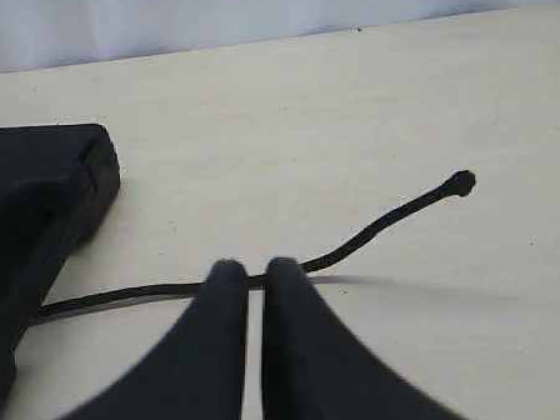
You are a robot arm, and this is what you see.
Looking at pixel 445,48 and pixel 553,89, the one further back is pixel 445,48.
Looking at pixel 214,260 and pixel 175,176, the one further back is pixel 175,176.
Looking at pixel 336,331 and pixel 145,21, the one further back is pixel 145,21.
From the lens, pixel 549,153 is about 48.9 cm away.
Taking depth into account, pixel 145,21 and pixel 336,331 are 66.8 cm apart.
